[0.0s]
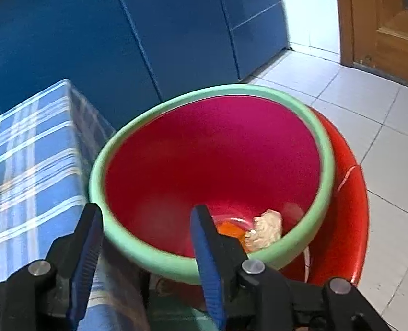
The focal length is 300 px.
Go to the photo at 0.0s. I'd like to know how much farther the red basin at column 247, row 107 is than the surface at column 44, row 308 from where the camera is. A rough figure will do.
12 inches more distance.

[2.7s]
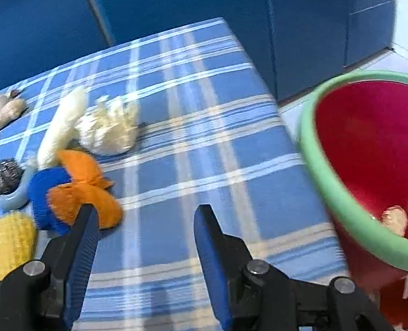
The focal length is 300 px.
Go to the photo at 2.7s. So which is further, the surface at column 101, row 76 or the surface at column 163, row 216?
The surface at column 101, row 76.

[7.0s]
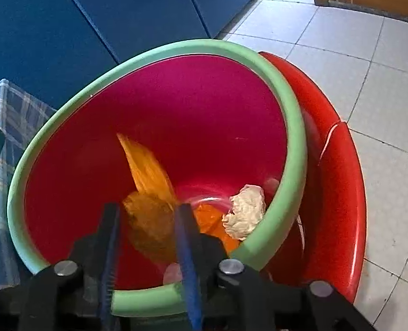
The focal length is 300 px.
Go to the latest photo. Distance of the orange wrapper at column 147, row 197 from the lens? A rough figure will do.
Roughly 5 inches from the viewpoint.

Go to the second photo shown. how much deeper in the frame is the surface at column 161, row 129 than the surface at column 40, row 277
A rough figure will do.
The surface at column 161, row 129 sits 9 inches further back.

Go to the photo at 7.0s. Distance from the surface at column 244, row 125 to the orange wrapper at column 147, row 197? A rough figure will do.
Close to 8 inches.

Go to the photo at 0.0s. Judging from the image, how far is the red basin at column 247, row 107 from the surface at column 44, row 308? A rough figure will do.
Around 13 inches.

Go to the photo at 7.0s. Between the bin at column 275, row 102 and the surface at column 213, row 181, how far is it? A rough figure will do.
It comes to 9 inches.

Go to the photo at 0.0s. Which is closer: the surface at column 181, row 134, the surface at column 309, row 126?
That would be the surface at column 309, row 126.

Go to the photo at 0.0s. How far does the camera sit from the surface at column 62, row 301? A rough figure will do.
It's about 3 inches away.

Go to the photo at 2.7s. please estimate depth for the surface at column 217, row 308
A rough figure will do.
Estimated at 3 inches.

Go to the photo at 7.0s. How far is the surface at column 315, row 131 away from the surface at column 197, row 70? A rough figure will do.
It comes to 5 inches.

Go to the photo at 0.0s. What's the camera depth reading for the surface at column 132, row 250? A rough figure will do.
Approximately 9 inches.

